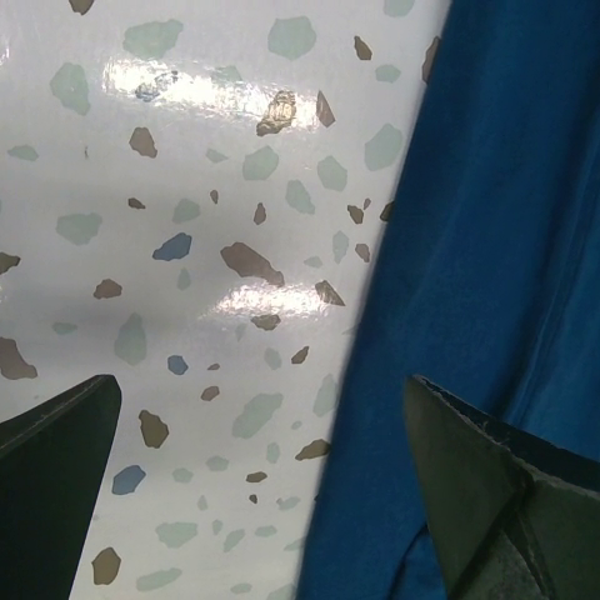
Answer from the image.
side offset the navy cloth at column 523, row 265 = 12.9 cm right
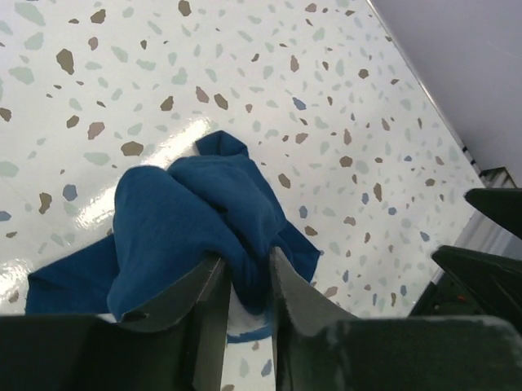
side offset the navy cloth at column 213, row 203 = 1.8 cm left
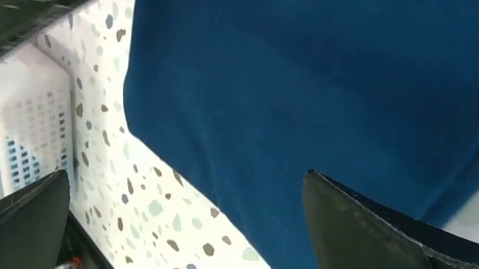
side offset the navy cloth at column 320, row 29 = 6.6 cm right
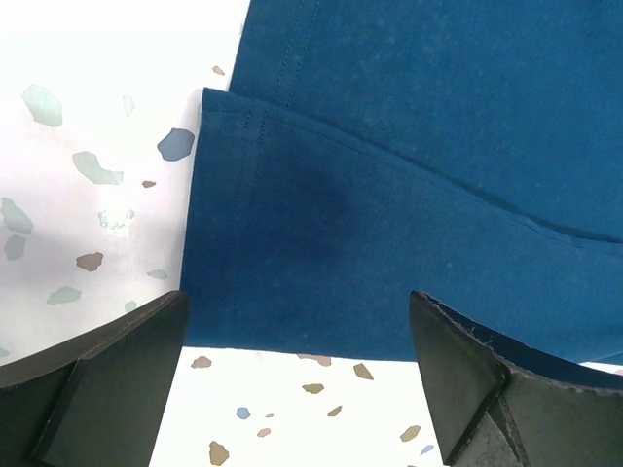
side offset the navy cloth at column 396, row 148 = 4.7 cm right
